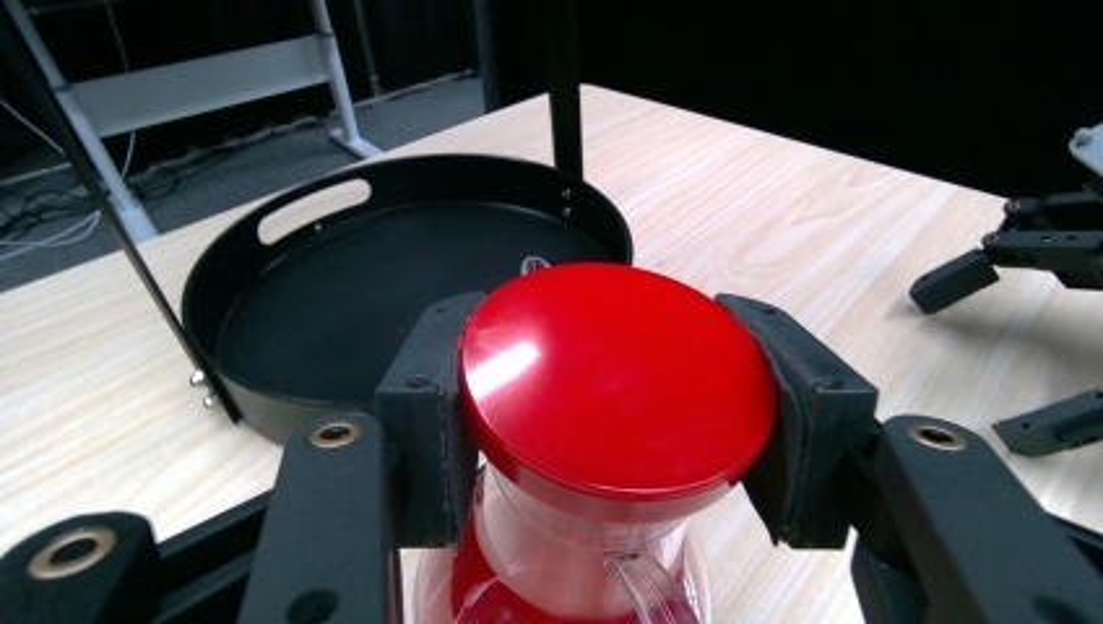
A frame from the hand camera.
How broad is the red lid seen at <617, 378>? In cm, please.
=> That'd be about 4.4 cm.
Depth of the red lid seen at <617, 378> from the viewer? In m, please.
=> Its depth is about 0.080 m.
